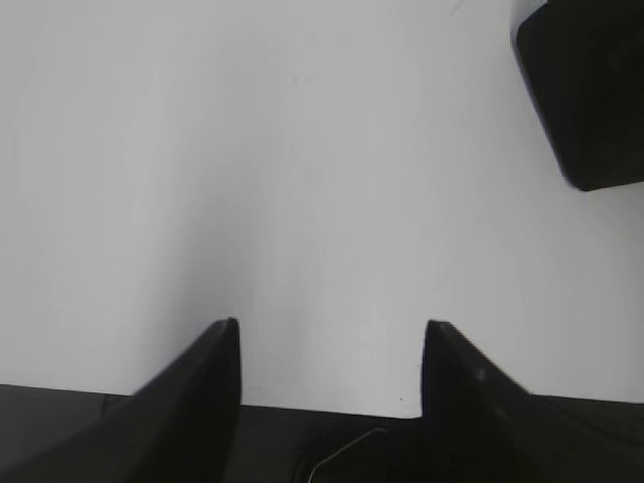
- Give the lateral move that would center the gripper on the point at (x=589, y=91). In m, please.
- 0.187 metres right.
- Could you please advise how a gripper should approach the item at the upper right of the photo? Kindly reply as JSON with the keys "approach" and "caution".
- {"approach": "move toward the upper right and get a fuller view before choosing a grip", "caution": "it is only partly in view, so close the fingers gently"}
- Is moving up or moving down in the wrist cam view what aims the gripper at the point at (x=589, y=91)?
- Up.
- find the forward offset of the point at (x=589, y=91) from the fingertips along the gripper's pointing direction
In m, please.
- Roughly 0.271 metres.
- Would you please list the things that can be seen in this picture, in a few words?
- White surface, dark boxy object, two black gripper fingers
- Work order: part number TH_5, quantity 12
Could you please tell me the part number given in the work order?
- TH_5
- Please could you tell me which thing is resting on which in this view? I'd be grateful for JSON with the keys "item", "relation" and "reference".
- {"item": "dark object with a rounded corner", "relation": "on", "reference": "white surface"}
